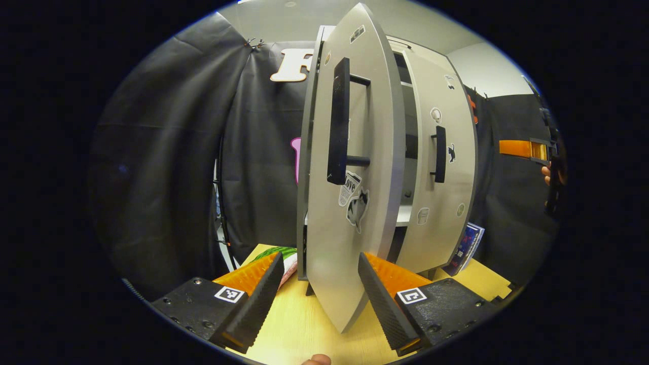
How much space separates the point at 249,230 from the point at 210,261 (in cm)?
27.6

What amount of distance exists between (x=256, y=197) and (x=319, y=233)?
1.672ft

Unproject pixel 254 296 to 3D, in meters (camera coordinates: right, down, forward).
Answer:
(-0.039, 0.071, 0.064)

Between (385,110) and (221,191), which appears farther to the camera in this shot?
(221,191)

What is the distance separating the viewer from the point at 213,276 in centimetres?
54.5

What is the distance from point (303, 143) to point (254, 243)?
675mm

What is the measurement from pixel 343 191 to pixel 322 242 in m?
0.119

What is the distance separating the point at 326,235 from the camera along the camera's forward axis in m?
0.235

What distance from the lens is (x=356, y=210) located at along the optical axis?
0.162 meters

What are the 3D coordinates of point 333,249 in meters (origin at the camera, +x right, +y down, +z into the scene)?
(0.014, 0.103, 0.210)

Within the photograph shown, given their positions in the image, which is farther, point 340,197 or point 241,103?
point 241,103

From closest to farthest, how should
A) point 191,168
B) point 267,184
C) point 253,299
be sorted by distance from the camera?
point 253,299, point 191,168, point 267,184

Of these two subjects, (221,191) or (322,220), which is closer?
(322,220)

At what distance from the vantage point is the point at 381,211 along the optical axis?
0.125 m

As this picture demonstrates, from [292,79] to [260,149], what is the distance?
0.386 metres

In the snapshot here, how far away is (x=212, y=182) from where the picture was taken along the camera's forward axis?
54.5 centimetres

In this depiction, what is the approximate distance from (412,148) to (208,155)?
2.707 ft

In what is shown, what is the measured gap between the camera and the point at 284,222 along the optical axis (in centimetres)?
71.0

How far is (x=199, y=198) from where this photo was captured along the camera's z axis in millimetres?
469

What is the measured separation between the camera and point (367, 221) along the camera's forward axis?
14.2 cm

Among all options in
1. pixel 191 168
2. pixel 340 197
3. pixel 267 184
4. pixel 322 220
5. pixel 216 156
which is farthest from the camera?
pixel 267 184

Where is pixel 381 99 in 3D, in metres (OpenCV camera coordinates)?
(0.051, -0.087, 0.120)

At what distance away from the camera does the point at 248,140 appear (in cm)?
62.1
